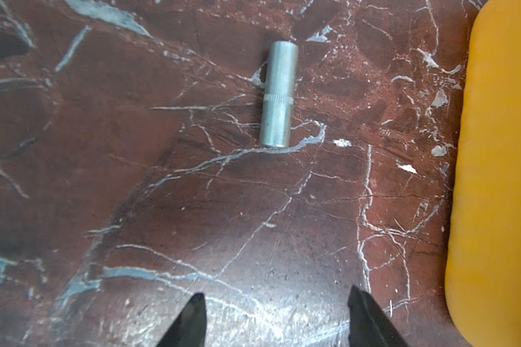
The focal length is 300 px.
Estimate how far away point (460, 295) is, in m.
0.176
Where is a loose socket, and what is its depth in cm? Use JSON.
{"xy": [279, 94], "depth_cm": 14.3}
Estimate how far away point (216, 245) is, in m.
0.144
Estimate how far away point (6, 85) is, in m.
0.116
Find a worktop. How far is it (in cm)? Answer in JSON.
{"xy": [37, 146], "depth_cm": 12.0}
